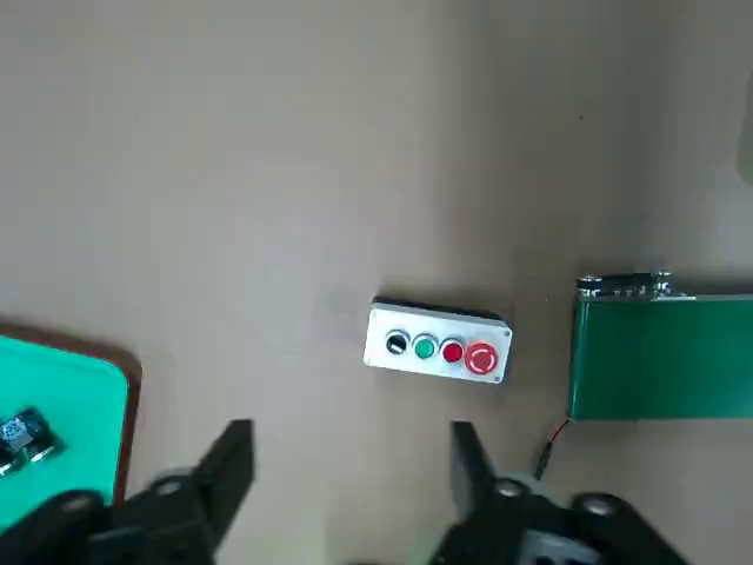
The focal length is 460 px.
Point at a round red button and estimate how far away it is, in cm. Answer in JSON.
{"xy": [482, 358], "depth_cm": 52.4}
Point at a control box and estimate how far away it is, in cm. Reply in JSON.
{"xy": [417, 338], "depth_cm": 53.6}
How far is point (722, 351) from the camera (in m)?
0.543
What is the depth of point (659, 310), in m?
0.535
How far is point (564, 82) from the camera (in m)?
0.543
